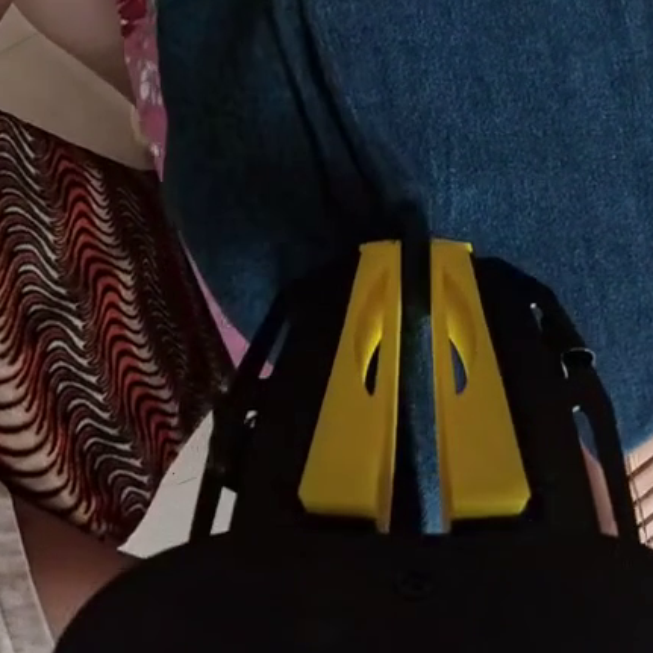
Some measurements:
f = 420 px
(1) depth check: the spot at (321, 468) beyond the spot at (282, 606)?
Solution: Yep.
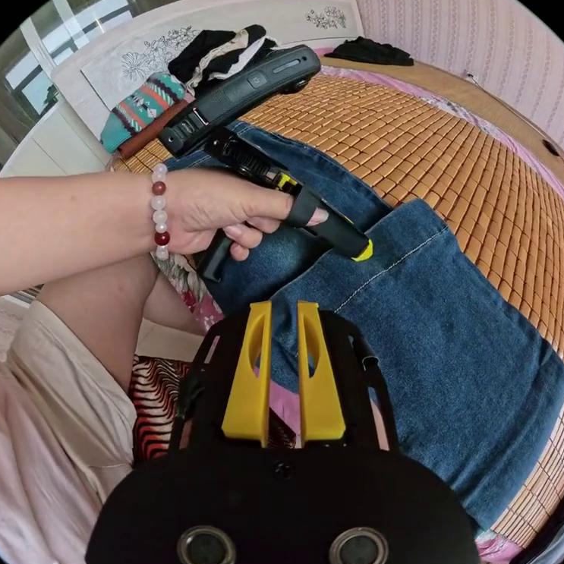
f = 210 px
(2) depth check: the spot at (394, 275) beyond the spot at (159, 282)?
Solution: Nope.
